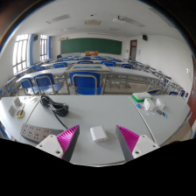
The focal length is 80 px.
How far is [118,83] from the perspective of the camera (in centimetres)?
264.2

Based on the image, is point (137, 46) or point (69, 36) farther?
point (69, 36)

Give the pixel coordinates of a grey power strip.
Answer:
(35, 133)

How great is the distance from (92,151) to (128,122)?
0.656 ft

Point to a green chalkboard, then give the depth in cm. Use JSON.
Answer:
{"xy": [90, 45], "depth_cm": 533.9}

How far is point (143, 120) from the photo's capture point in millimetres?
325

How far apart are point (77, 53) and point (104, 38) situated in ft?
8.915

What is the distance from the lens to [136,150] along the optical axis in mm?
63

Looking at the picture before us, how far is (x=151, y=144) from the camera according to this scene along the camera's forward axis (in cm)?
6.3

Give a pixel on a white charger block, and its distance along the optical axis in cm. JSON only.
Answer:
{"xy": [98, 133], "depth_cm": 24.2}

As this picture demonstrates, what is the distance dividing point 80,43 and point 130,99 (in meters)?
6.728

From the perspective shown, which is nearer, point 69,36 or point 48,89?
point 48,89

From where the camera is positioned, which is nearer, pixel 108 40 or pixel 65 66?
pixel 65 66

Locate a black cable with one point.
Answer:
(53, 105)

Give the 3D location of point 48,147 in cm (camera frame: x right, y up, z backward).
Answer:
(-5.9, -6.0, -6.1)

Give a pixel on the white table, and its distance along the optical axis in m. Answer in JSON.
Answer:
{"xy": [101, 109], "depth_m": 0.380}

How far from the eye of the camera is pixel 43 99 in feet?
1.130

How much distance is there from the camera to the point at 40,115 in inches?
11.69

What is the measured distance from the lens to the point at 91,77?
2.752 ft

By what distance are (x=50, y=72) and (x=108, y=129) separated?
1169 millimetres

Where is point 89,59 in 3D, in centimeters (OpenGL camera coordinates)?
(-29.6, 135.7, -244.3)

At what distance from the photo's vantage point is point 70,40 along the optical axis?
4.800 metres
